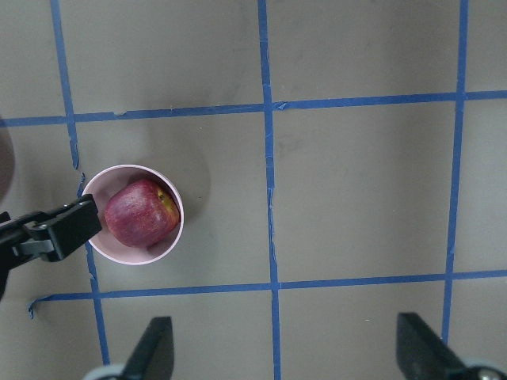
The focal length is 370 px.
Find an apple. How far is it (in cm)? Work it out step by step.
Location: (141, 213)
Endpoints: (117, 238), (164, 191)
Size in the image = sqrt((164 - 117)^2 + (238 - 191)^2) = 66 px
Physical size: about 7.6 cm
Distance from the camera = focal length * physical size / size in the image = 370 * 7.6 / 66 = 42.6 cm
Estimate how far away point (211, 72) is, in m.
0.440
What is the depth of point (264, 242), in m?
0.484
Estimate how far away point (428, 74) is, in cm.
44.1
